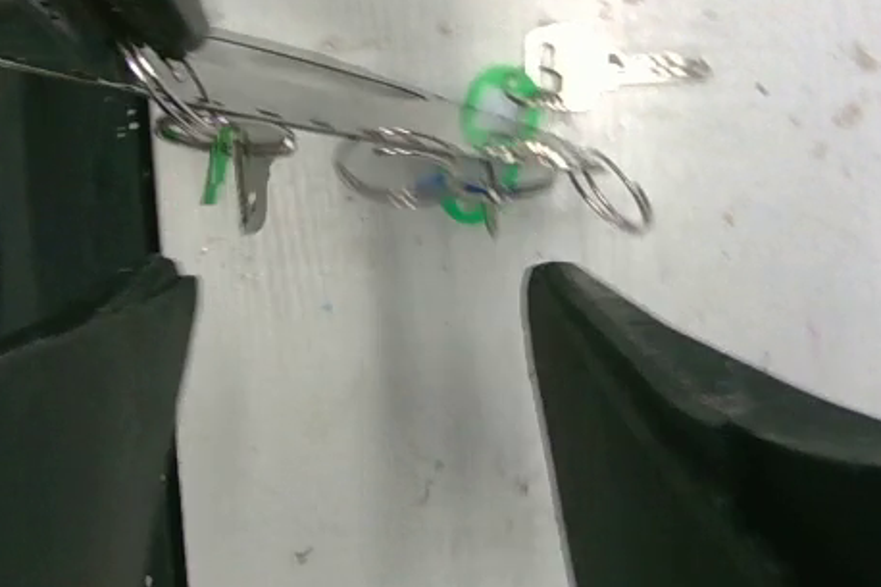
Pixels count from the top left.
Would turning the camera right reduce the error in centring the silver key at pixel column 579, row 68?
yes

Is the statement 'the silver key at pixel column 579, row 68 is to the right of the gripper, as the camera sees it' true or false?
true

